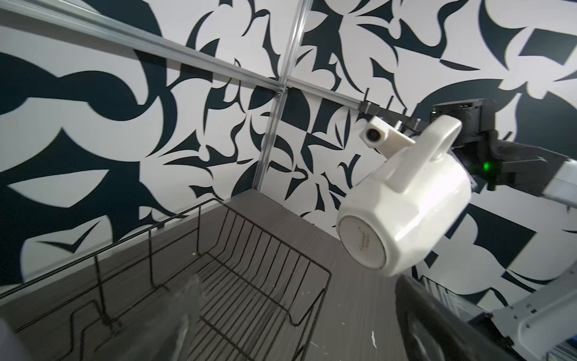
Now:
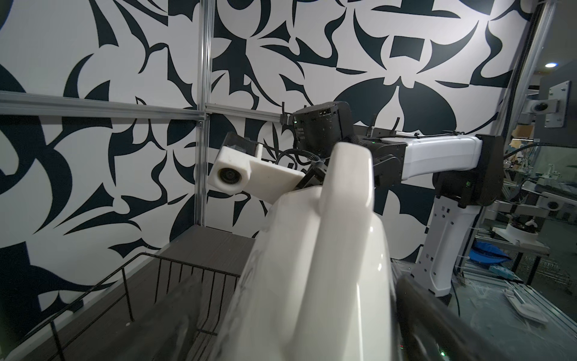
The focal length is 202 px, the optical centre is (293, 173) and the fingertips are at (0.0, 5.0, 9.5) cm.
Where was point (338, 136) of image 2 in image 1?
[475, 129]
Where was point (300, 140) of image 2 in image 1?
[413, 129]
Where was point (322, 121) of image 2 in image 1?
[462, 113]
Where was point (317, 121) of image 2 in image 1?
[456, 113]
